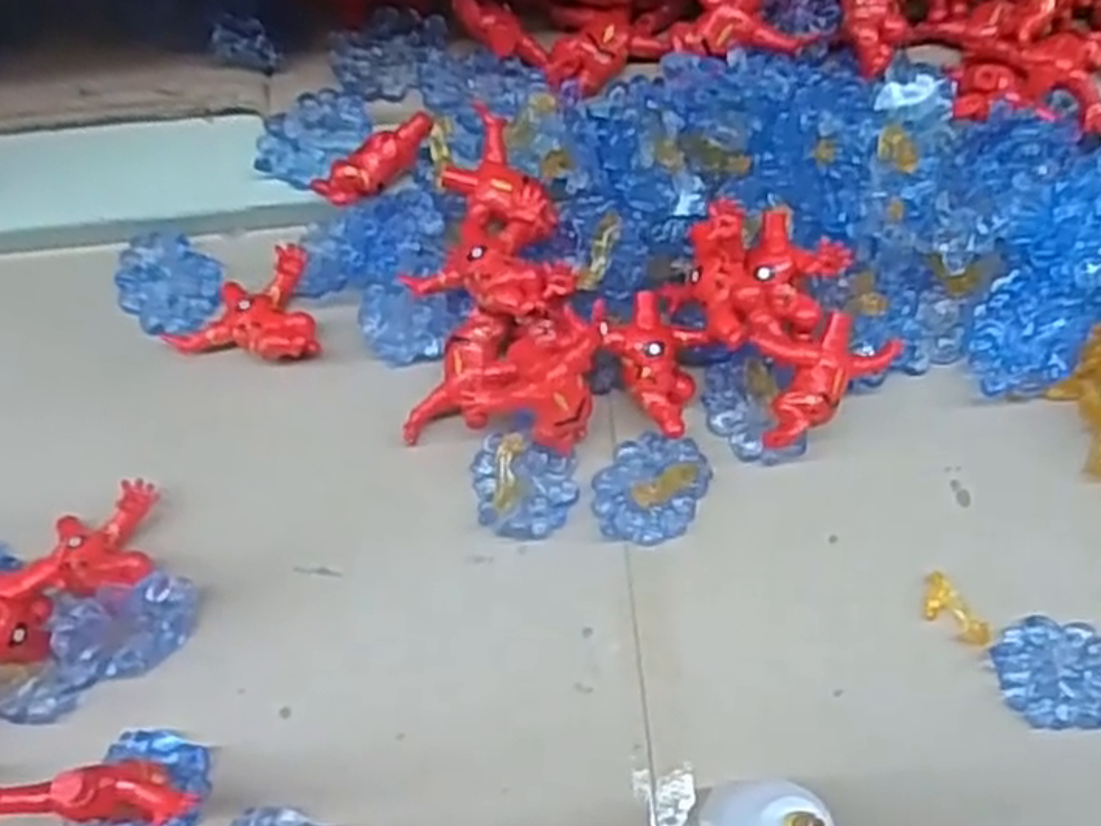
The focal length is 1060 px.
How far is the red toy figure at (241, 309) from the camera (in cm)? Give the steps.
Opposite edges: (164, 337), (319, 337)
Physical size ≈ 4.9 cm
Size in pixels = 319 − 164 = 155 px
Distance from the camera = focal length × physical size / size in pixels = 1060 × 4.9 / 155 = 33.5 cm
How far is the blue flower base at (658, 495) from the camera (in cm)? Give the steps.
Opposite edges: (591, 485), (709, 485)
Physical size ≈ 3.5 cm
Size in pixels = 709 − 591 = 118 px
Distance from the camera = focal length × physical size / size in pixels = 1060 × 3.5 / 118 = 31.4 cm
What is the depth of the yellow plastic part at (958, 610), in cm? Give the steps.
Opposite edges: (925, 576), (984, 646)
Physical size ≈ 2.6 cm
Size in pixels = √((984 − 925)² + (646 − 576)²) = 92 px
Distance from the camera = focal length × physical size / size in pixels = 1060 × 2.6 / 92 = 30.0 cm
